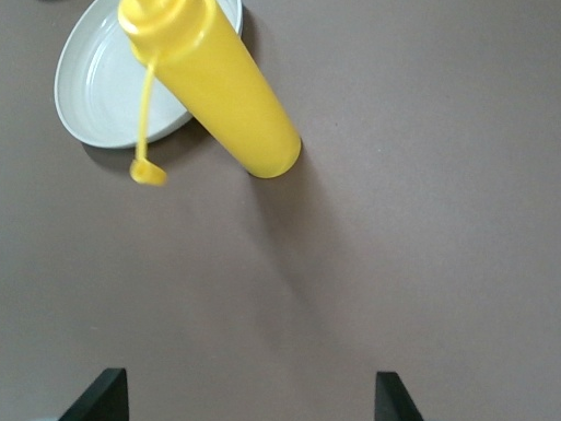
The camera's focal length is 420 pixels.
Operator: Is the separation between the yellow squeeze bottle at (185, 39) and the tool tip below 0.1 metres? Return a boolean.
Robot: False
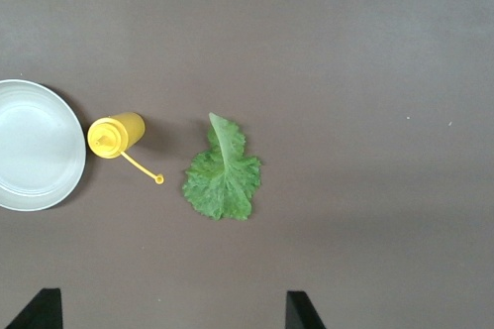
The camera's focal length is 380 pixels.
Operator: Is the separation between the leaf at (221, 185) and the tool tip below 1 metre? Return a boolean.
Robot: True
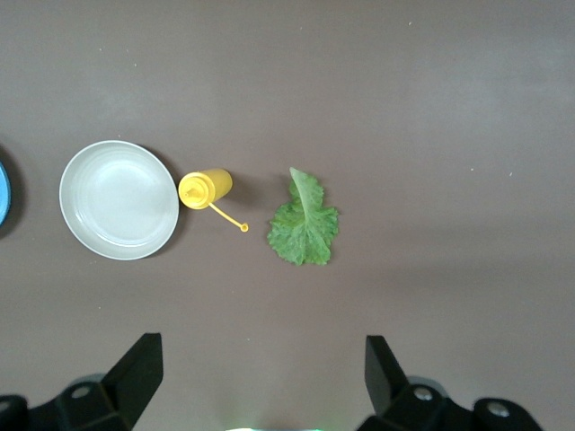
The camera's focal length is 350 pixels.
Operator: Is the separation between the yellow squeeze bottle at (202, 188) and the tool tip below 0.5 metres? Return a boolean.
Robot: True
